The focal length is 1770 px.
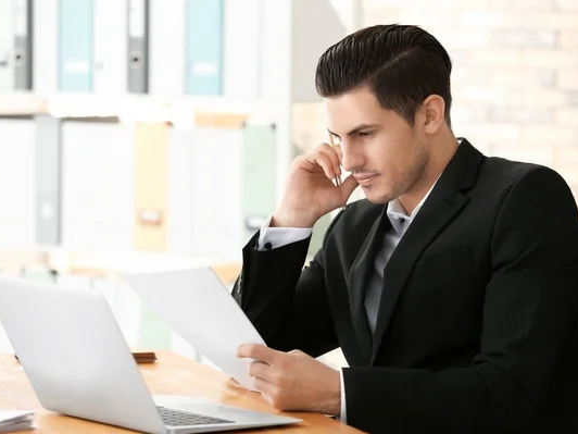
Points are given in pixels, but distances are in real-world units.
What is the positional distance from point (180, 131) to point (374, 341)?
2.10m

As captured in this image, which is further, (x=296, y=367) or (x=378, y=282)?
(x=378, y=282)

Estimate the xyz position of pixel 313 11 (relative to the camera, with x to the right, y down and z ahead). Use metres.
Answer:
(0.07, -0.59, 5.04)

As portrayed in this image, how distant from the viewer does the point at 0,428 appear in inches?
86.1

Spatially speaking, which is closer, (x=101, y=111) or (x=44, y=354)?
(x=44, y=354)

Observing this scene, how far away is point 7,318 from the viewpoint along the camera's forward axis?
2.37 meters

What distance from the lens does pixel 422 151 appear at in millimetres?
2886

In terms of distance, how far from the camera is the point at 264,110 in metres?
4.79

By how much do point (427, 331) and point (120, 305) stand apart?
2.31 metres

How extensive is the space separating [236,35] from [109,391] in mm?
2657

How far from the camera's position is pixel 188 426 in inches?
83.4

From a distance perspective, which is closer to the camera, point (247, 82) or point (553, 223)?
point (553, 223)

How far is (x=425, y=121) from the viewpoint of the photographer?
9.48ft

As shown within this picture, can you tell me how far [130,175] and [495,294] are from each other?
7.85 feet

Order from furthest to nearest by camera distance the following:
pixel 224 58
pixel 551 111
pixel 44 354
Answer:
pixel 551 111
pixel 224 58
pixel 44 354

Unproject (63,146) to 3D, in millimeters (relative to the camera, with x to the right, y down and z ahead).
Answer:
(-624, -195, 4894)

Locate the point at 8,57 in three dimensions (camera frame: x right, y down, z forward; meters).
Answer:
(-0.78, -0.44, 4.89)

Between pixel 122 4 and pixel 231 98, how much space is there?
392mm

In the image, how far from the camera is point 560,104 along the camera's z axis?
6.31 metres

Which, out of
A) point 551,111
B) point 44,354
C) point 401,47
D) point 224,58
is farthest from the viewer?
point 551,111

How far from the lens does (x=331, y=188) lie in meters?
3.23

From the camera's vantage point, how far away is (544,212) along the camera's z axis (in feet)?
8.55

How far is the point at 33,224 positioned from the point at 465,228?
244cm
